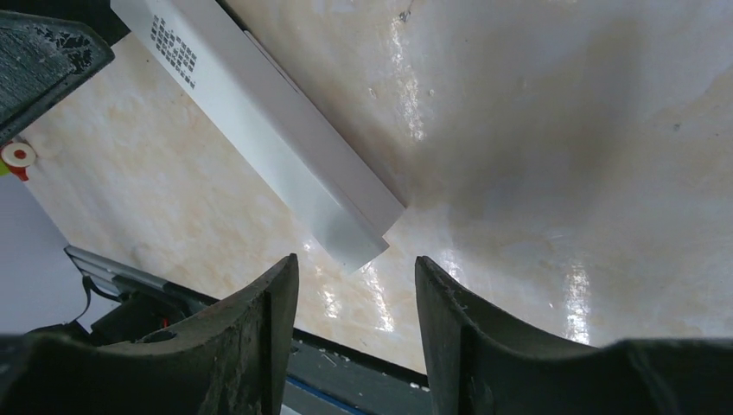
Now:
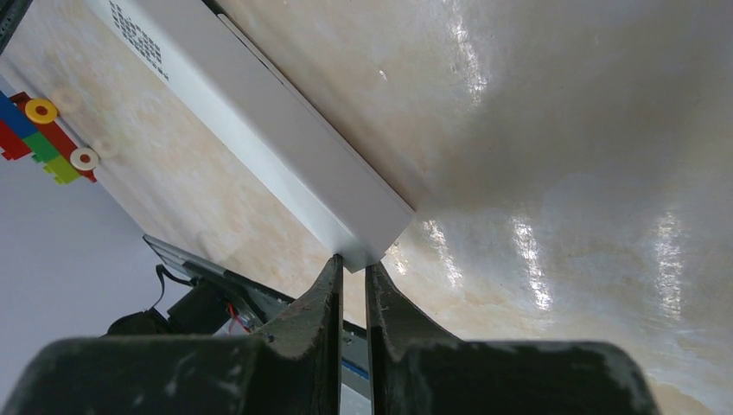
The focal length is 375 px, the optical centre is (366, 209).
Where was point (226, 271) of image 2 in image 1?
[166, 284]
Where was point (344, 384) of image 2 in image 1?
[285, 404]
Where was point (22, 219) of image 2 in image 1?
out of view
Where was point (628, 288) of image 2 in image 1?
[543, 268]
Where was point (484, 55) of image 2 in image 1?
[452, 85]
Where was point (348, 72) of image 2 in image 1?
[344, 88]
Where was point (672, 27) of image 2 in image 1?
[568, 78]
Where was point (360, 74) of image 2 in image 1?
[354, 91]
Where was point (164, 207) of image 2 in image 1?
[108, 213]
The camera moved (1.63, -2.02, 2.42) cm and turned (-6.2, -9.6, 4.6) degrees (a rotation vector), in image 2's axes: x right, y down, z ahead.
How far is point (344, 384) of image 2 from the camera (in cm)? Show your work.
In image 1: (285, 404)
Lens distortion: small
With the camera's turn undone = (285, 404) rotated by (6.2, 9.6, -4.6) degrees = (365, 355)
Parallax in y = 355 - 384 = -29 px
Pixels from centre = 355 - 209 = 146 px
Depth = (focal length * move down - pixels from centre * move ahead) / parallax = (375 * (-2.02) - 146 * 2.42) / (-29) = (-757.5 - 353.32) / (-29) = -1110.82 / (-29) = 38.3 cm
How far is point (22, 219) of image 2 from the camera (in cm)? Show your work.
In image 1: out of view, so can't triangulate
Estimated depth ~ 58.0 cm
